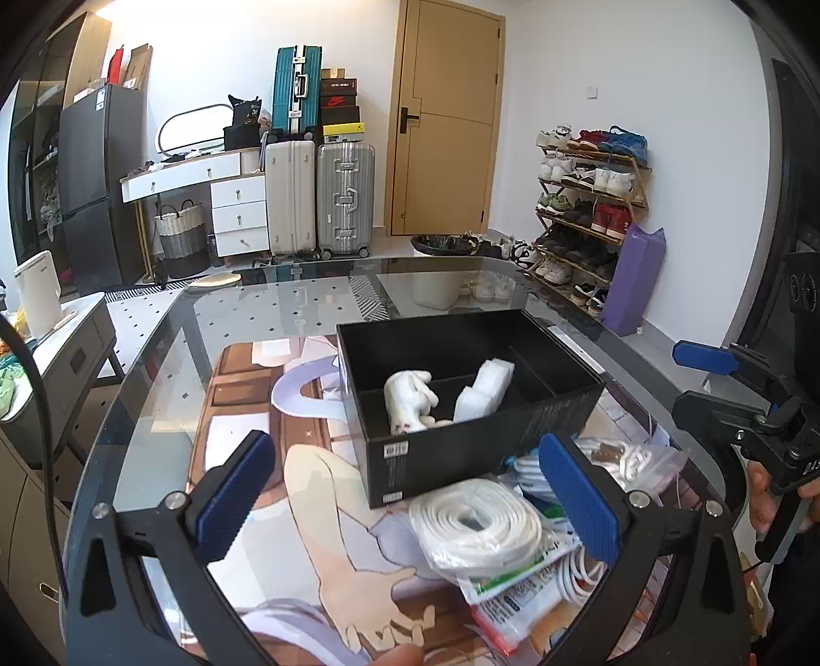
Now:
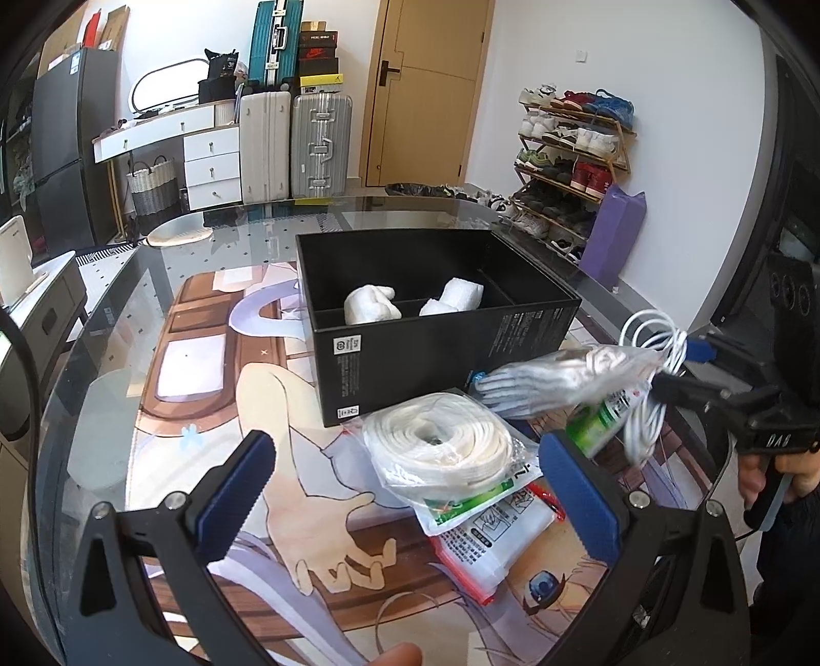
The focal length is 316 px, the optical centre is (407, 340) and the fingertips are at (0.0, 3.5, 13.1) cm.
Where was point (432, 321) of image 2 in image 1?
[470, 425]
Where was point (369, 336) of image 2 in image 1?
[415, 441]
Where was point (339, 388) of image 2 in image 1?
[386, 479]
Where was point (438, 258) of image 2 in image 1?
[471, 338]
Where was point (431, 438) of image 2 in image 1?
[470, 520]
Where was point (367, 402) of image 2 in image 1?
[409, 488]
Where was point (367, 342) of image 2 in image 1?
[413, 446]
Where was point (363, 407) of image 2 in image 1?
[406, 492]
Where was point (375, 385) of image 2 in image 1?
[418, 475]
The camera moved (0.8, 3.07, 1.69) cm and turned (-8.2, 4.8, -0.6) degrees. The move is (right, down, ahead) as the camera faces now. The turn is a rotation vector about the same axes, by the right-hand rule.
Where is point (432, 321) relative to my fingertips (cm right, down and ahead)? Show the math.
In image 1: (470, 425)
Lens distortion: small
Without the rotation = (470, 425) rotated by (8.2, -4.8, 0.6) degrees = (441, 378)
Disparity in y = 378 - 321 = 57 px
Pixels from centre = 378 - 340 = 38 px
Depth = (focal length · move down - pixels from centre · move ahead) / disparity = (316 · 3.07 - 38 · 1.69) / 57 = (970.12 - 64.22) / 57 = 905.9 / 57 = 15.9 cm
Right of the camera = (x - centre x) · depth / focal length = (432 - 407) · 15.9 / 316 = 1.3 cm
Down from the camera = (y - centre y) · depth / focal length = (321 - 340) · 15.9 / 316 = -1.0 cm
From the fingertips = (right, down, depth) - fingertips = (1.3, -1.0, 15.9) - (0.0, 3.5, 13.1) = (1.3, -4.5, 2.8) cm
Between the fingers? no
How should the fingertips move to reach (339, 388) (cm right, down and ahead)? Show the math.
In image 1: (386, 479)
Lens distortion: too large to triangulate
Estimated depth ≈ 16.0 cm
Right of the camera = (x - centre x) · depth / focal length = (339 - 407) · 16.0 / 316 = -3.4 cm
Down from the camera = (y - centre y) · depth / focal length = (388 - 340) · 16.0 / 316 = 2.4 cm
From the fingertips = (right, down, depth) - fingertips = (-3.4, 2.4, 16.0) - (0.0, 3.5, 13.1) = (-3.4, -1.1, 2.9) cm
Between the fingers? no
